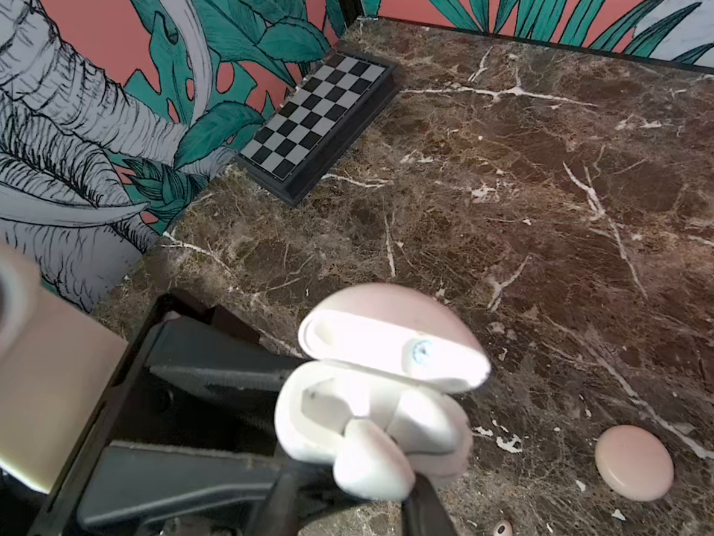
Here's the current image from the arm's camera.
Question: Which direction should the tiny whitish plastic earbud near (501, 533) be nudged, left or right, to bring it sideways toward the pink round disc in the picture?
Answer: right

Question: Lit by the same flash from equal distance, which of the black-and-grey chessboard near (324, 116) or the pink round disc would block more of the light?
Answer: the black-and-grey chessboard

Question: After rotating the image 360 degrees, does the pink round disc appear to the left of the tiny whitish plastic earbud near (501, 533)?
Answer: no

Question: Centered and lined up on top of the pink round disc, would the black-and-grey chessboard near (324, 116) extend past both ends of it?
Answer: yes

